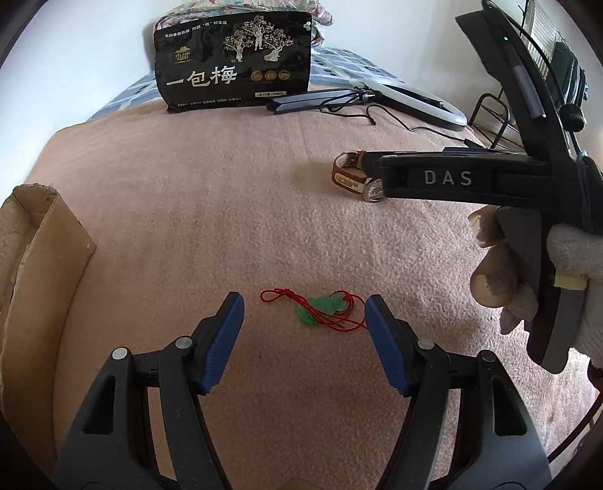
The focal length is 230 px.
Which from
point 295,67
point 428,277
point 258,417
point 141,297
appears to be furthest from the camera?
point 295,67

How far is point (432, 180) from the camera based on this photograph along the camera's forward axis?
86 millimetres

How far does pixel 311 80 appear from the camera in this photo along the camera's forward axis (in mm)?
455

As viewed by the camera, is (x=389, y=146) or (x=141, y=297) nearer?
(x=141, y=297)

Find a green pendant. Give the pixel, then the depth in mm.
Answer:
(325, 306), 136 mm

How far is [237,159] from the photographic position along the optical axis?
220mm

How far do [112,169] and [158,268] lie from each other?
17.8 cm

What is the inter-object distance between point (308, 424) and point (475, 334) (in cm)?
13.4

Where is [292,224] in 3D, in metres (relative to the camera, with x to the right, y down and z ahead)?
(-0.008, -0.010, 0.175)

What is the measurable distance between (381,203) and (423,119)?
29.1 cm

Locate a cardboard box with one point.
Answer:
(41, 245)

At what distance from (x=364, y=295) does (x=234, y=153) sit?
18.9 centimetres

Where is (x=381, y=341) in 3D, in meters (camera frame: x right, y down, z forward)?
(0.033, 0.043, 0.086)

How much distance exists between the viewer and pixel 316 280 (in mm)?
149

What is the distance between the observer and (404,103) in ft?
1.14

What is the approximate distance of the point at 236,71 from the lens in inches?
10.26

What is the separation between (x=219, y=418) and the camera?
9.1 cm

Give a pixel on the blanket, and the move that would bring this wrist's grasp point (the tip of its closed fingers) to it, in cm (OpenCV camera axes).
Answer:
(234, 210), offset (-5.4, -5.6, 4.8)

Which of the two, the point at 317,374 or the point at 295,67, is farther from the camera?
the point at 295,67

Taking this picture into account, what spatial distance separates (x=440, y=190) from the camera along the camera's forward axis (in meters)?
0.09
